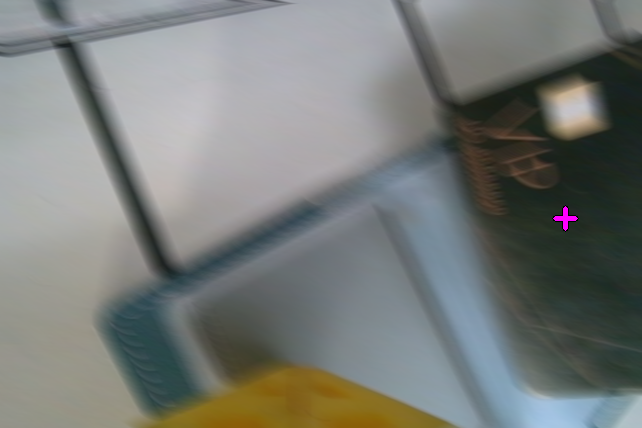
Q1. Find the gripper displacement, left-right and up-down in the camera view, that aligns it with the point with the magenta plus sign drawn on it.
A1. right: 63 mm and up: 30 mm

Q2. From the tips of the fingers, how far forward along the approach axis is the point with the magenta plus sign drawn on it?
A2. 23 mm

